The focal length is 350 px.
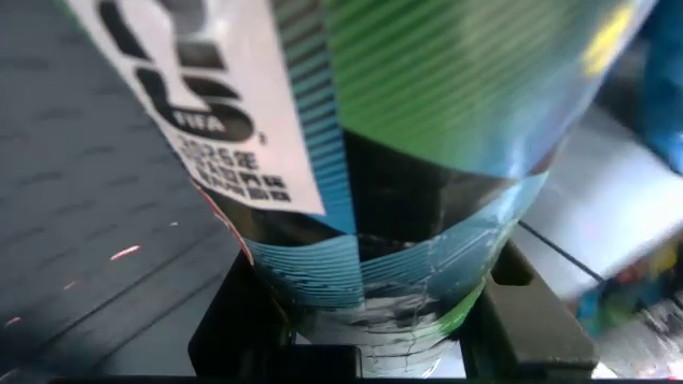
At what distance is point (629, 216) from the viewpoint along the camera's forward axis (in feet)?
1.167

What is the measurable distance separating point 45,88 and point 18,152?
30 mm

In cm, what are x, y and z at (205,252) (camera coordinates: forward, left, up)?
(27.3, 10.5, -4.7)

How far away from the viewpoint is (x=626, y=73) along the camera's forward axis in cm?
41.2

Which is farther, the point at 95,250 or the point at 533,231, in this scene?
the point at 533,231

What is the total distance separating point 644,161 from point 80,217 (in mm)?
527

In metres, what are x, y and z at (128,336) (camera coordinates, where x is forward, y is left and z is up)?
(0.268, 0.162, -0.110)

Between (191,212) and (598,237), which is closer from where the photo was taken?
(191,212)

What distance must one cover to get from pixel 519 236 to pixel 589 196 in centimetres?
10.1

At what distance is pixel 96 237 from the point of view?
0.197 m

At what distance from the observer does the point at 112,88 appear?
6.16 inches

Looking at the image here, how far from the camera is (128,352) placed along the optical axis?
0.268m

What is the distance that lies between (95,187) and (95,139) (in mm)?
29

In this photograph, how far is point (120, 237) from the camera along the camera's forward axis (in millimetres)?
209

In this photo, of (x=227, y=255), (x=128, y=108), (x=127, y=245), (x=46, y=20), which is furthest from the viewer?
(x=227, y=255)

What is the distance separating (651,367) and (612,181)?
24.7 centimetres

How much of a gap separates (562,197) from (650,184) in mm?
102

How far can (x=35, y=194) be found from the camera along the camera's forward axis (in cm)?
16.0

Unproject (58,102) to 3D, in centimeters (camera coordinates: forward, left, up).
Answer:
(14.4, 11.5, 3.6)

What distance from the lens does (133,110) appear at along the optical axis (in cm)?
16.9

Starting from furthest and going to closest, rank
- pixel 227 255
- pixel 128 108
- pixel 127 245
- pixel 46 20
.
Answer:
1. pixel 227 255
2. pixel 127 245
3. pixel 128 108
4. pixel 46 20

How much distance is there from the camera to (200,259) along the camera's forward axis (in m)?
0.275
